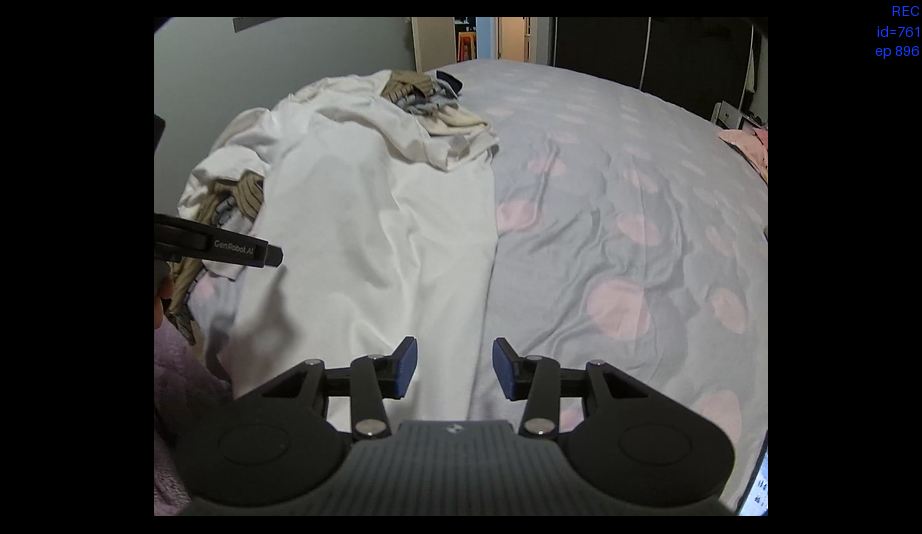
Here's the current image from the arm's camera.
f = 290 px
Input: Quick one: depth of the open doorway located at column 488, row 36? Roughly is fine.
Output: ~240 cm
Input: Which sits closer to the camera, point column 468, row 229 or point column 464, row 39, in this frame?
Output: point column 468, row 229
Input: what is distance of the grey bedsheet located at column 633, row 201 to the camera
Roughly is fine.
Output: ~33 cm
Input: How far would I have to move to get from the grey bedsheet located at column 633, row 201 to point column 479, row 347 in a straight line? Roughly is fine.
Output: ~30 cm
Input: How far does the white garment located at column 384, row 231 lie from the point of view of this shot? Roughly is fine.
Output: ~30 cm
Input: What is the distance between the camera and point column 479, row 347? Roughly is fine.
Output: ~21 cm
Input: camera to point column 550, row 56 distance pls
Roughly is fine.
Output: ~160 cm
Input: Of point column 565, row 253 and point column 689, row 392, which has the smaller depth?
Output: point column 689, row 392
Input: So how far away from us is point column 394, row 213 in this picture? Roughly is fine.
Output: ~31 cm
